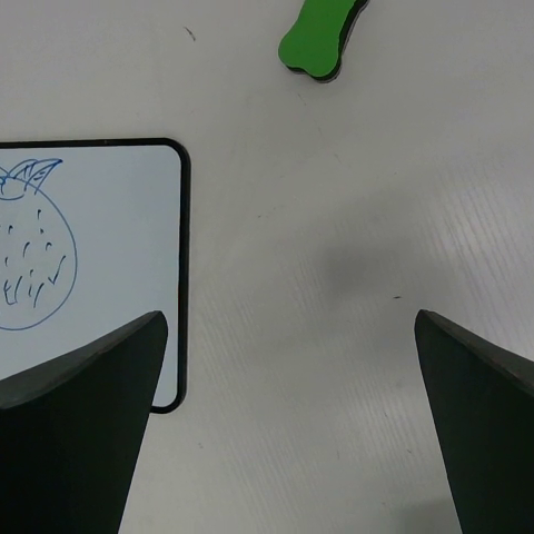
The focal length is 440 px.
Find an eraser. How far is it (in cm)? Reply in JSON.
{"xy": [323, 37], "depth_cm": 28.0}
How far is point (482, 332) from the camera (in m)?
0.281
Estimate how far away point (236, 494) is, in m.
0.332
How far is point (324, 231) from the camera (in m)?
0.303
